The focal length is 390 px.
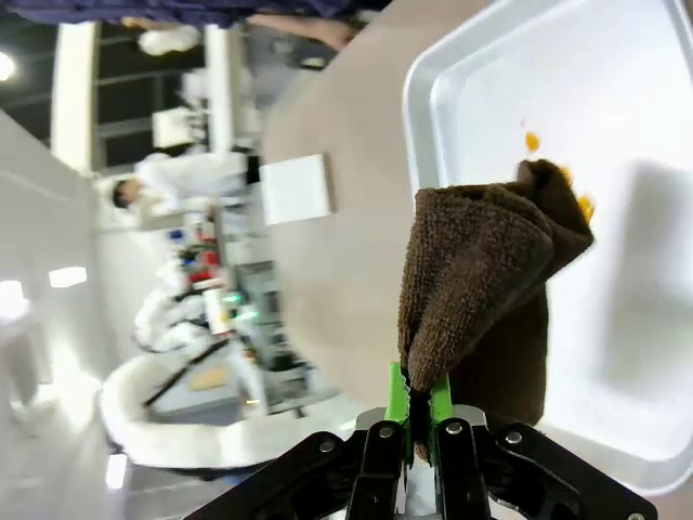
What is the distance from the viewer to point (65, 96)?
4075 millimetres

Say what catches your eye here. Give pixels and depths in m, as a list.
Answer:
- tray [606, 108]: 0.204 m
- cloth [475, 271]: 0.113 m

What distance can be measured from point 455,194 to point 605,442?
25.7cm

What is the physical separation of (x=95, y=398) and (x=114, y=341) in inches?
55.92

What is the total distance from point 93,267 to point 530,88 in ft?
18.89

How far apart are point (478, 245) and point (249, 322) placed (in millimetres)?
2295

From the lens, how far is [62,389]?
2.88m

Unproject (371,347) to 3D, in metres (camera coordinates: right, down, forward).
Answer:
(0.048, 0.116, 0.602)

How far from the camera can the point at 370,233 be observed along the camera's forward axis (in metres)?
0.55

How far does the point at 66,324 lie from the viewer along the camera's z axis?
339.7 centimetres

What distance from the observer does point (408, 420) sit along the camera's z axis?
11.0 cm

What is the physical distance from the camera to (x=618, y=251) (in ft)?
0.72

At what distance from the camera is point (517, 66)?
265mm

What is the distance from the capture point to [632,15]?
158 mm

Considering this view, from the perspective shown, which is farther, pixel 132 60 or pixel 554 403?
pixel 132 60

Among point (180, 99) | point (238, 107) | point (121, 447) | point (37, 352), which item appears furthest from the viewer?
point (180, 99)

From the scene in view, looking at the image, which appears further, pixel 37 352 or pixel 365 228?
pixel 37 352

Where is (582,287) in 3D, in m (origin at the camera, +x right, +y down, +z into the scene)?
(0.176, 0.012, 0.253)
